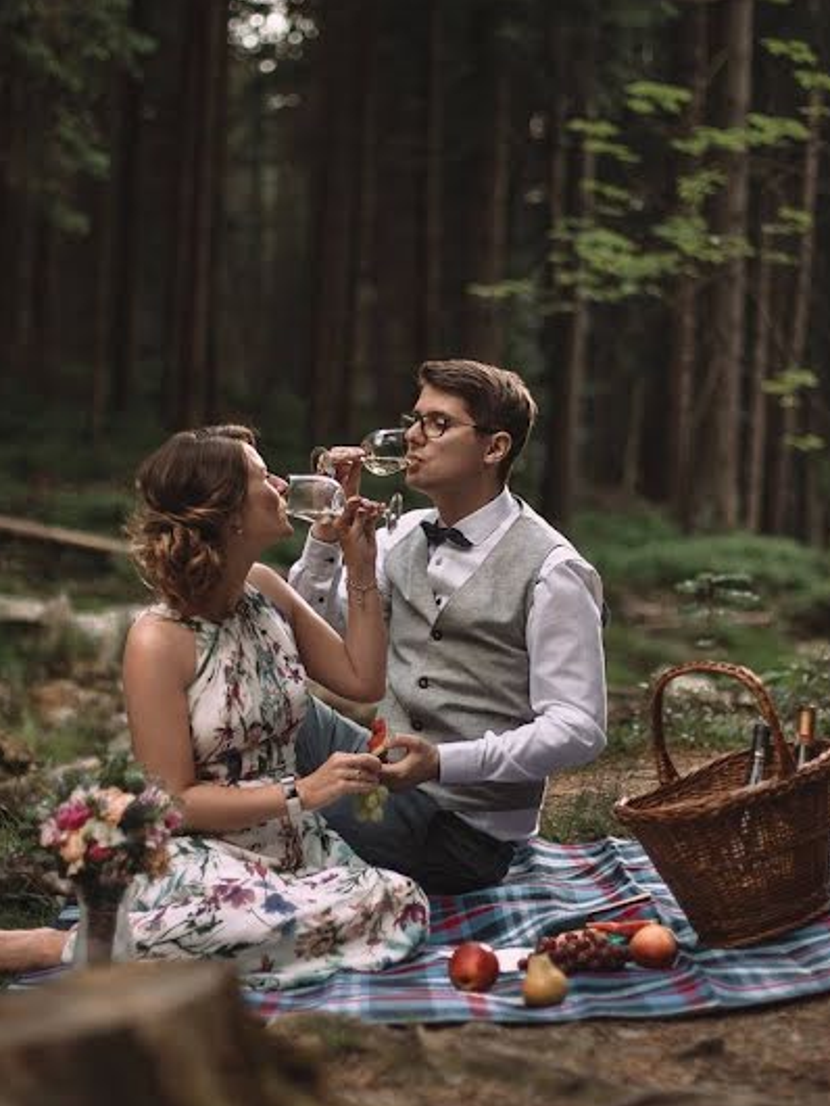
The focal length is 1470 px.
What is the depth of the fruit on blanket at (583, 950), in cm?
429.3
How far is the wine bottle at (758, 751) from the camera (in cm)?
457.8
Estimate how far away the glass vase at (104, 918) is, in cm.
377.9
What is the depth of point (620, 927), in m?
4.46
